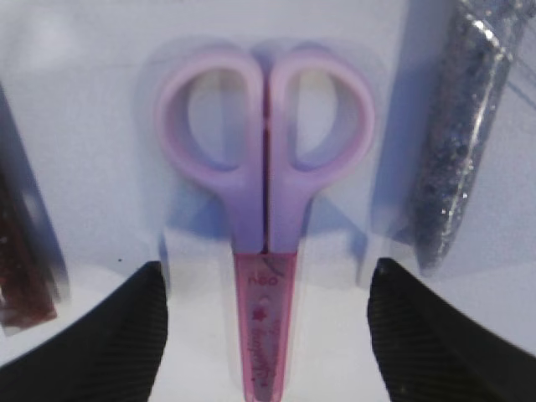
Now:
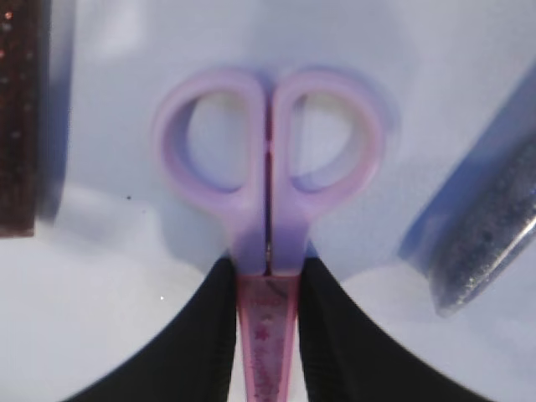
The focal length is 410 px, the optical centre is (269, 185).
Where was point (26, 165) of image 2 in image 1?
[24, 261]
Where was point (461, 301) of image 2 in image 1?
[440, 256]
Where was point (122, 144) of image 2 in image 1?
[95, 218]
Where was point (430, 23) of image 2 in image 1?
[294, 28]
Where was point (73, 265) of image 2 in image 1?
hidden
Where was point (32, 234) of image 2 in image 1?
[55, 316]
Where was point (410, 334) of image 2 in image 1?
hidden
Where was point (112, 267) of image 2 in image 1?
hidden
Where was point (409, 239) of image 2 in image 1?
[374, 215]
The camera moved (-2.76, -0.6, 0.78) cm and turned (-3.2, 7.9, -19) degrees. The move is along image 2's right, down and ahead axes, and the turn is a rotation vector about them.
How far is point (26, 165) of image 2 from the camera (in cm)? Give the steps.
In image 1: (24, 261)
Lens distortion: small
Corrected for the turn = (24, 261) rotated by (3.2, -7.9, 19) degrees = (-67, 143)
Shift in x = -67 − 26 = -93 px
Pixels from centre = -67 − 269 = -336 px
Depth = (focal length × move right − pixels from centre × move ahead) / shift = (410 × (-2.76) − (-336) × 0.78) / (-93) = (-1131.6 − (-262.08)) / (-93) = -869.52 / (-93) = 9.3 cm
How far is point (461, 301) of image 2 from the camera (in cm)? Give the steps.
In image 1: (440, 256)
Lens distortion: small
Corrected for the turn = (440, 256) rotated by (3.2, -7.9, 19) degrees = (350, 271)
Shift in x = 350 − 461 = -111 px
Pixels from centre = 350 − 269 = 81 px
Depth = (focal length × move right − pixels from centre × move ahead) / shift = (410 × (-2.76) − 81 × 0.78) / (-111) = (-1131.6 − 63.18) / (-111) = -1194.78 / (-111) = 10.8 cm
